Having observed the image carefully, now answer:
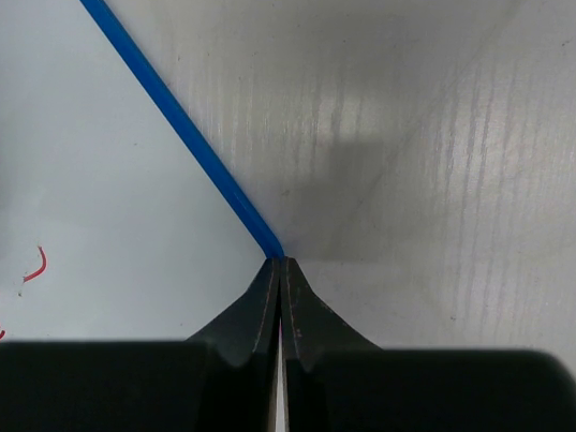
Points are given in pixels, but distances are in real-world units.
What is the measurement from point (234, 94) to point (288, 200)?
0.042m

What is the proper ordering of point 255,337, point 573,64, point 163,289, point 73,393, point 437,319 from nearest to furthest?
point 73,393 < point 255,337 < point 573,64 < point 437,319 < point 163,289

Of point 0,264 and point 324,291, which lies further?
point 0,264

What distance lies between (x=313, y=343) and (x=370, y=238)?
7.6cm

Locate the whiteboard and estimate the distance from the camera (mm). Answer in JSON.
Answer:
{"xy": [78, 183], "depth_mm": 169}

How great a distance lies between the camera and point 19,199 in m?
0.178

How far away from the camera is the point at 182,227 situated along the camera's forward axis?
0.533ft

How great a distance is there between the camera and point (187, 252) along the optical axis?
0.540ft

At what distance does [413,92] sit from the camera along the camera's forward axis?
0.134 meters

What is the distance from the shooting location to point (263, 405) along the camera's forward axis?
5.6cm

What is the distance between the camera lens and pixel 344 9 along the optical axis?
0.133 metres

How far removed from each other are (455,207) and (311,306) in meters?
0.067

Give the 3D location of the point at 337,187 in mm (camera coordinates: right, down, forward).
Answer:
(17, -10, 146)

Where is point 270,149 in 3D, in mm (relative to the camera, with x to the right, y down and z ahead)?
(-6, -24, 149)

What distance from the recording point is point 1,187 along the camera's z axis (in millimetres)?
178

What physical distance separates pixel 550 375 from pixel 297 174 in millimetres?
120

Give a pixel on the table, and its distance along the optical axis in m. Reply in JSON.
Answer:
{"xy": [421, 119], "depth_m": 0.135}

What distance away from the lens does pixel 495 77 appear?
0.418 feet

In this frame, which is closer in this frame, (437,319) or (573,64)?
(573,64)
